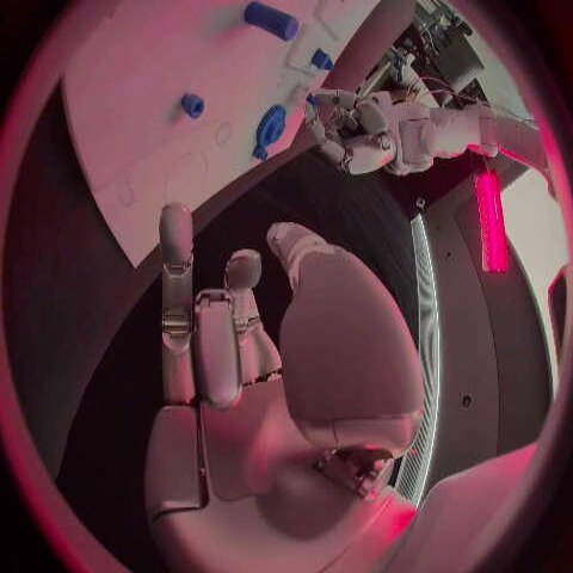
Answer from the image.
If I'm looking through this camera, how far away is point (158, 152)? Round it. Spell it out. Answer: Nine centimetres.
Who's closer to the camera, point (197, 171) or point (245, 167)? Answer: Point (197, 171).
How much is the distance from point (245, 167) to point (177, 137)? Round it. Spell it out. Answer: Seventeen centimetres.
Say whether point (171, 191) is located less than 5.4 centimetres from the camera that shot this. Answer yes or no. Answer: No.
